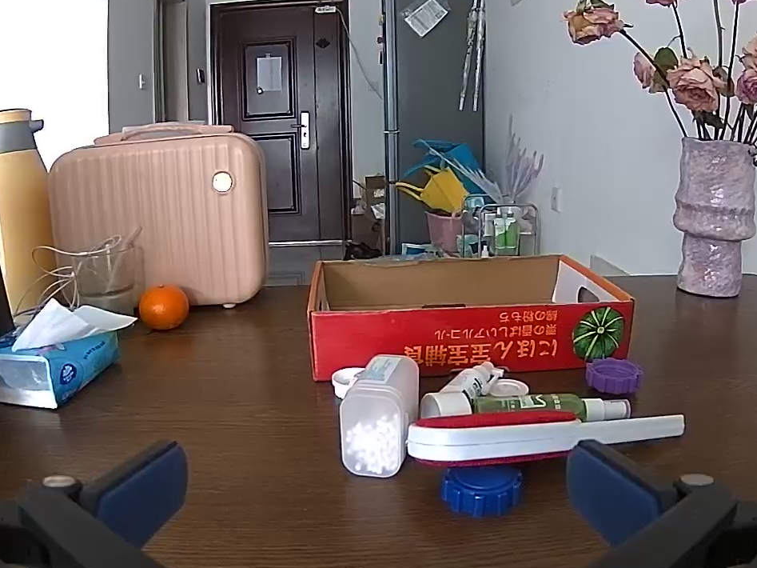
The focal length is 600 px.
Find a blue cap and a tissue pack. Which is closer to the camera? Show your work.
Blue cap: at (480, 490), depth ≈ 36.7 cm
Tissue pack: at (49, 362), depth ≈ 49.4 cm
Comparison: 36.7 < 49.4
Closer to the camera: blue cap
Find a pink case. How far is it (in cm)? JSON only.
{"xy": [161, 214], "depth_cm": 75.4}
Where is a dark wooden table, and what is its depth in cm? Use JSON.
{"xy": [241, 406], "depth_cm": 52.6}
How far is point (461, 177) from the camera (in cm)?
290.1
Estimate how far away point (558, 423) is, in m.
0.393
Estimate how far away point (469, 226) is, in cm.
260.1
